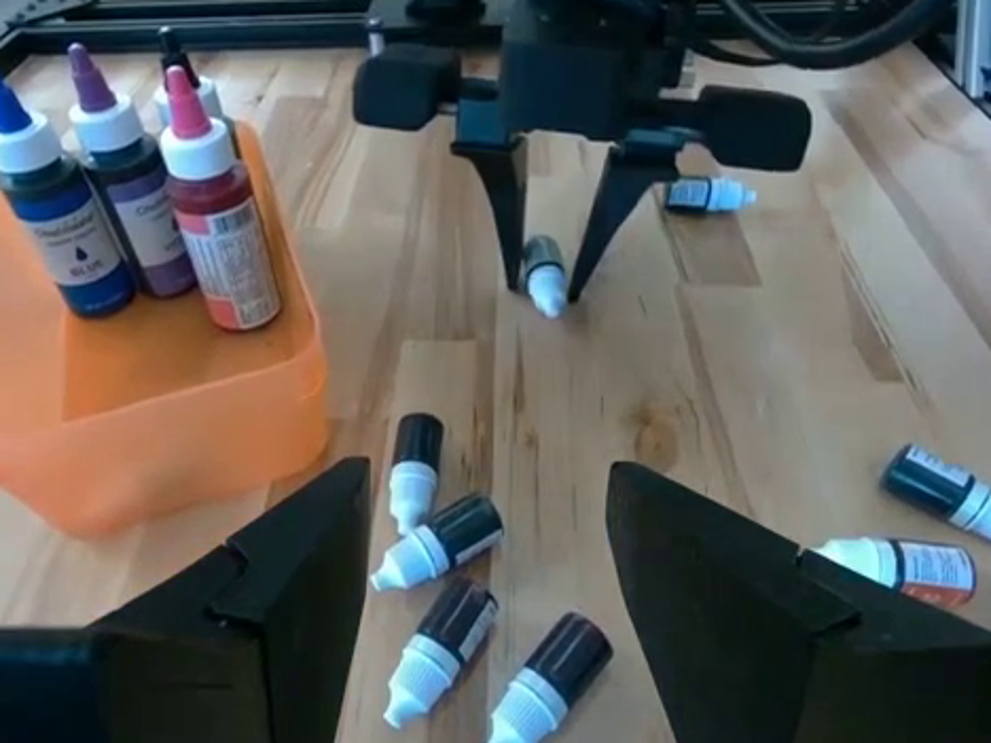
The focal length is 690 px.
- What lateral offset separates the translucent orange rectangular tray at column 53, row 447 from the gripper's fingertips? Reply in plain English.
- The lateral move that lines the hand up with the translucent orange rectangular tray at column 53, row 447 is 13.4cm to the left.
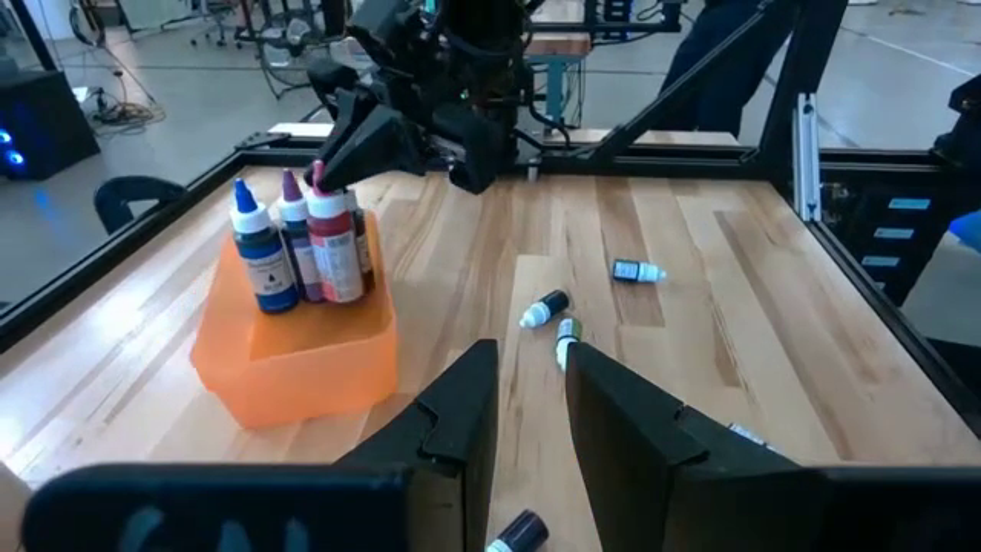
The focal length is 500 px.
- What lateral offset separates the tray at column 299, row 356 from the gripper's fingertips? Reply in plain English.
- The lateral move that lines the hand up with the tray at column 299, row 356 is 13.1cm to the left.
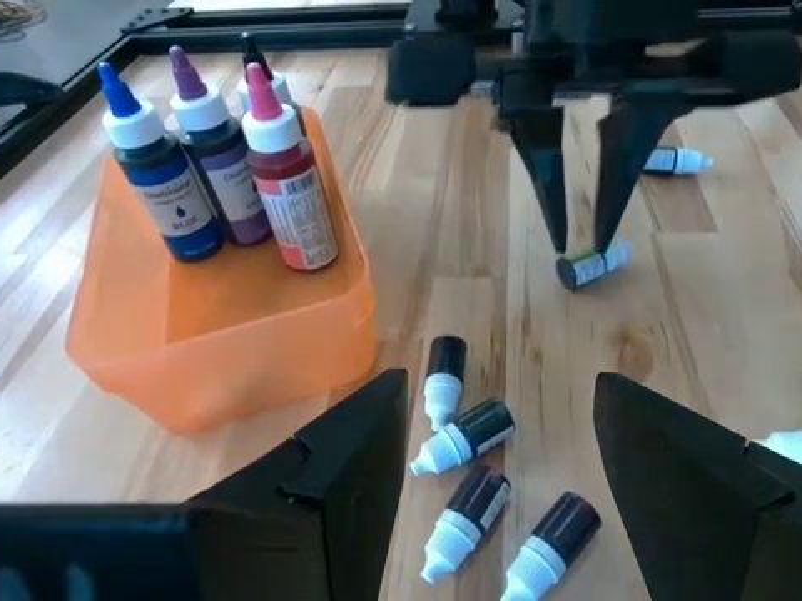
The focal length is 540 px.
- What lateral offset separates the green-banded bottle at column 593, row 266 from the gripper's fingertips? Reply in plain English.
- The lateral move that lines the hand up with the green-banded bottle at column 593, row 266 is 6.5cm to the right.
